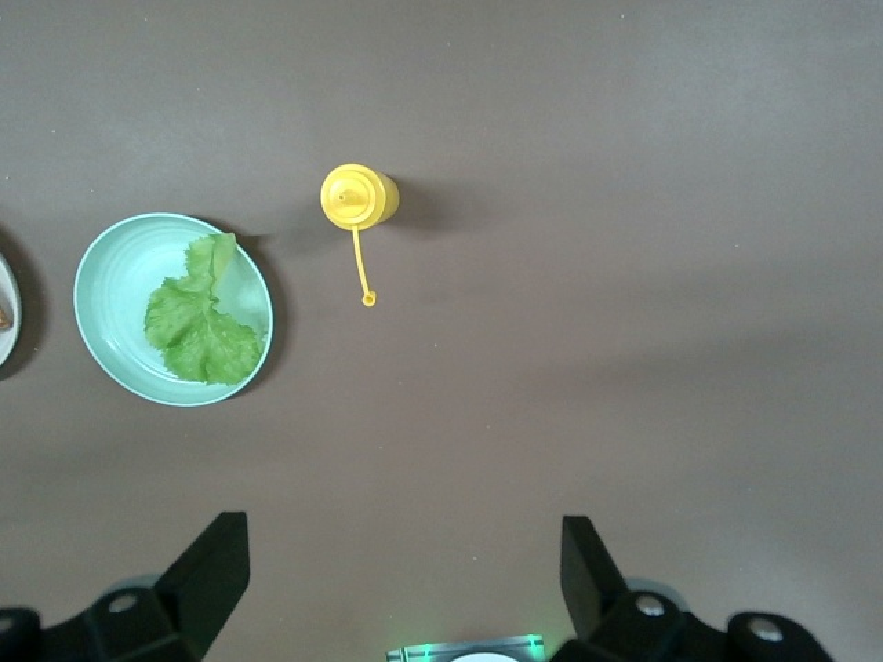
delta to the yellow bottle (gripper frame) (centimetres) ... left 4.7, up 13.1, forward 23.3
